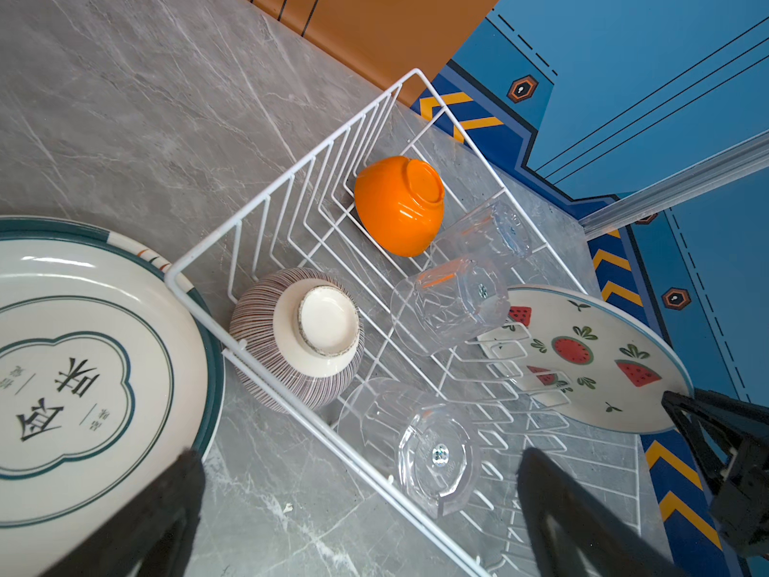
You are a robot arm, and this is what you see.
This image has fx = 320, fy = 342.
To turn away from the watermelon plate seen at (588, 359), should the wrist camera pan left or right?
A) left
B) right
A) left
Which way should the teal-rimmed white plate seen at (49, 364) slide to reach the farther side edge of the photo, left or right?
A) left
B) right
B) right
